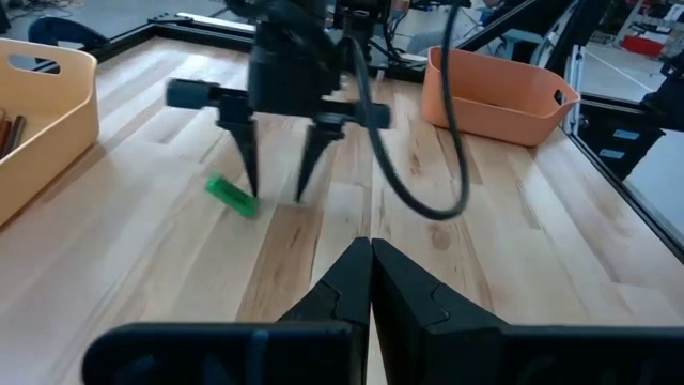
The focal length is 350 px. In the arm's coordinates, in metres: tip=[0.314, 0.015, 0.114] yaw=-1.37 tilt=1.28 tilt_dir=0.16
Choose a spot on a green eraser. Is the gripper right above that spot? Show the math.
Green eraser: at (221, 188)
Where the gripper would land: below the picture
Error right in the picture ≈ -0.103 m
Error up in the picture ≈ 0.166 m
Picture right, in the arm's axes = (cos(yaw), sin(yaw)) = (cos(-1.37), sin(-1.37)) = (0.199, -0.980)
Picture up, in the arm's axes = (-sin(yaw), cos(yaw)) = (0.980, 0.199)
Move = error right × picture right + error up × picture up = -0.103 × (0.199, -0.980) + 0.166 × (0.980, 0.199) = (0.142, 0.134) m
Goal = tip + move = (0.314, 0.015) + (0.142, 0.134) = (0.456, 0.149) m
Distance to move = √(0.142² + 0.134²) = 0.195 m
Lined up (within 0.02 m)? 0.195 ≥ 0.02, so no
